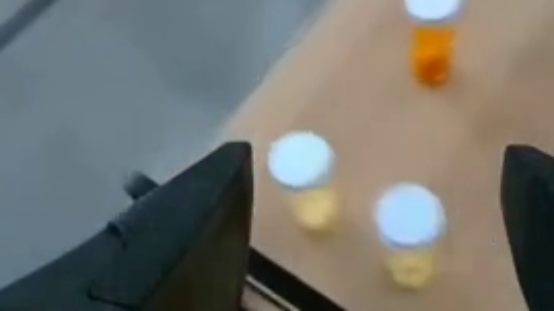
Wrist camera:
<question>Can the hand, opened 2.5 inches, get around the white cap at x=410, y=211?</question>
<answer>yep</answer>
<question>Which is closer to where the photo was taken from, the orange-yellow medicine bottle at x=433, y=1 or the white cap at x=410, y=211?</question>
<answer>the white cap</answer>
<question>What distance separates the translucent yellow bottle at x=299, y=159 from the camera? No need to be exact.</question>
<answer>11 inches</answer>
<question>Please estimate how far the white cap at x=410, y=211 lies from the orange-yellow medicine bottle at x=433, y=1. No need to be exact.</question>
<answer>4 inches</answer>
